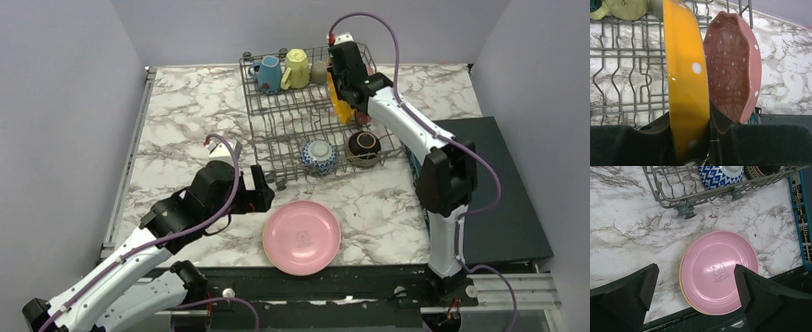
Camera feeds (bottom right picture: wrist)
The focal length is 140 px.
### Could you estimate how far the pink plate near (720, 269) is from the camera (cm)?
~34.1 cm

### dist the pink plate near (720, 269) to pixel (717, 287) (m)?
~0.045 m

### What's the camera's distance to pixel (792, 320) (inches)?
~2.4 in

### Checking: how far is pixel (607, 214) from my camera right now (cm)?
~26.2 cm

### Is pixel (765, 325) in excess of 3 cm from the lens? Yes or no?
yes

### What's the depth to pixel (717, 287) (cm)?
~33.8 cm

